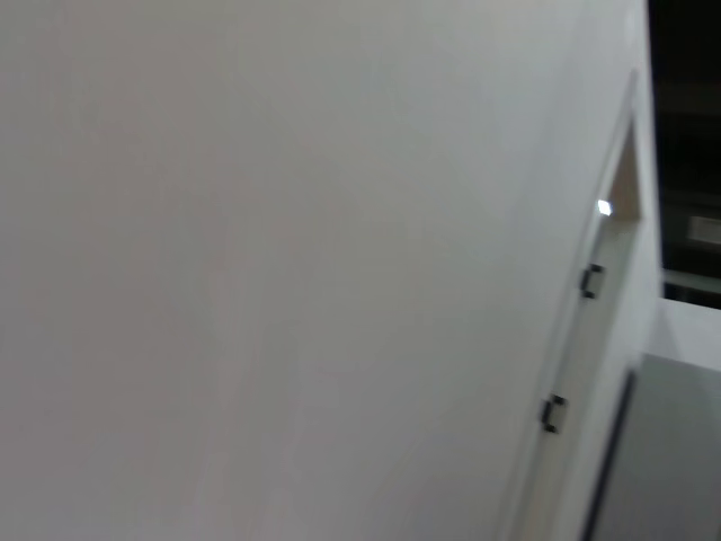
Comparing the white door at 586,338 and the surface at 50,201, the smaller distance from the camera belongs to the surface at 50,201.
The surface at 634,507 is at a depth of 266.1 centimeters.
Of the surface at 284,326 and the surface at 434,287, the one farther from the camera is the surface at 434,287.
The range from the camera to the surface at 30,149 is 34.2 centimeters.
The range from the camera to the surface at 694,457 is 265.2 centimeters.
Along the camera's viewing axis, the surface at 448,221 is 83.3 centimeters out.
The vector from the surface at 50,201 to the white door at 586,338 has a length of 208.9 centimeters.
